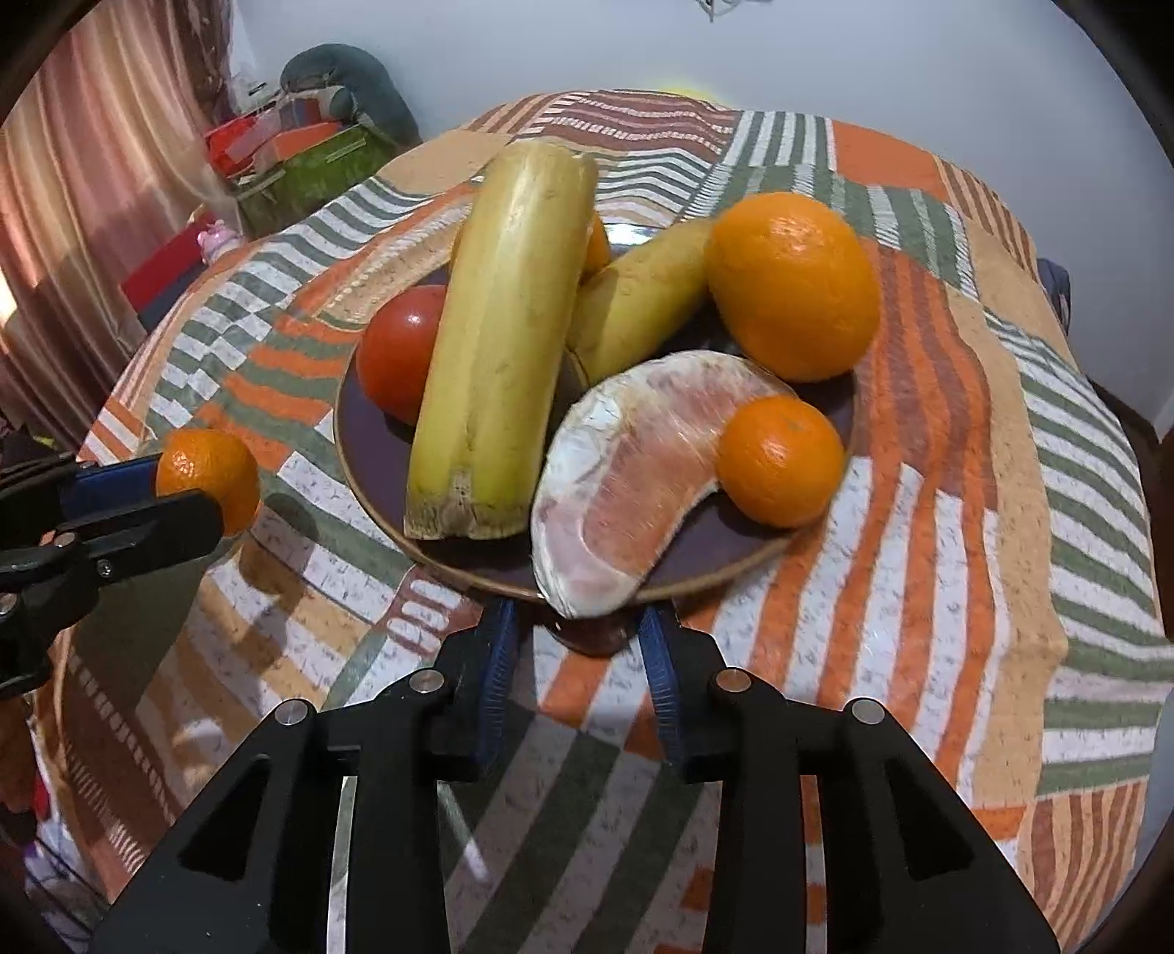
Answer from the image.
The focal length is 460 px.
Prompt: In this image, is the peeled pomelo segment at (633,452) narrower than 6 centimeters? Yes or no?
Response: yes

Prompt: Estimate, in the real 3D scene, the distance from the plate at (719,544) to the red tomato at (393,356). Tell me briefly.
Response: The distance of the plate at (719,544) from the red tomato at (393,356) is about 10.5 centimeters.

